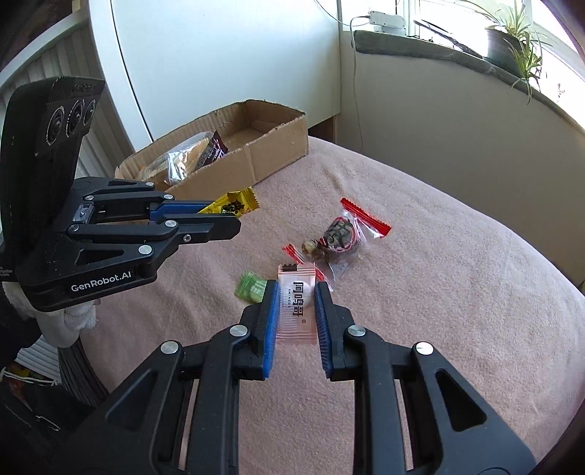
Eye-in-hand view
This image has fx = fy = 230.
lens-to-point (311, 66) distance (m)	0.520
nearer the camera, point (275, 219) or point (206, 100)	point (275, 219)
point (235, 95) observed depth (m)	0.421
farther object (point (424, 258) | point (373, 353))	point (424, 258)
